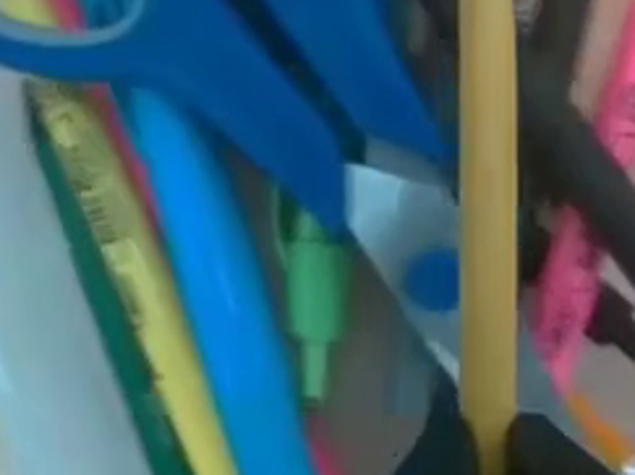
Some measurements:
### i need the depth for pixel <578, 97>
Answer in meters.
0.153

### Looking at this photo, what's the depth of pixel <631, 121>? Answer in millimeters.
146

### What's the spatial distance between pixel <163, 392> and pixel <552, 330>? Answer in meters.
0.069

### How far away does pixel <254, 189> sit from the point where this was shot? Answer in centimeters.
14.8

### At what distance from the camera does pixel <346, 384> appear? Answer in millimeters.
147

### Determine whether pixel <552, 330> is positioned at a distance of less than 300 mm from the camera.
yes

